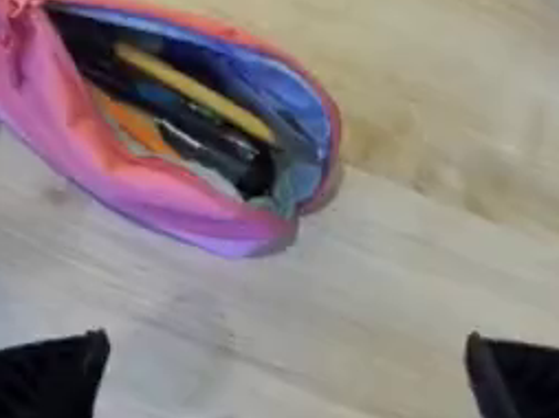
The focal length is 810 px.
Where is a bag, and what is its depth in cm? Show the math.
Pixel: (141, 115)
Edge pixels: (100, 200), (176, 10)
Span in the image = √((176 - 100)² + (200 - 10)²) = 205 px
Physical span ≈ 10.5 cm
Depth = focal length × physical span / span in the image = 810 × 10.5 / 205 = 41.5 cm
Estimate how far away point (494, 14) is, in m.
0.52
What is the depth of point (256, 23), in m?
0.51
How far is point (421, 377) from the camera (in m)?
0.46
